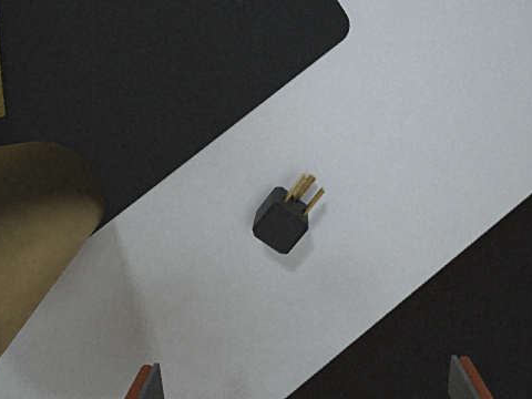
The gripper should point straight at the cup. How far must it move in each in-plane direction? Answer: Left by 10.5 centimetres / up by 4.2 centimetres
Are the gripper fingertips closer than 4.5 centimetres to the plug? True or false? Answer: False
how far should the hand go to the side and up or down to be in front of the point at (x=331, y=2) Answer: Right by 1.5 centimetres / up by 13.4 centimetres
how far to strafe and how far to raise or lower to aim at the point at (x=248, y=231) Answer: Left by 3.3 centimetres / up by 1.0 centimetres
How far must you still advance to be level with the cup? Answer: 1.9 centimetres
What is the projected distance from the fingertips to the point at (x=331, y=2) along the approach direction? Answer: 10.7 centimetres
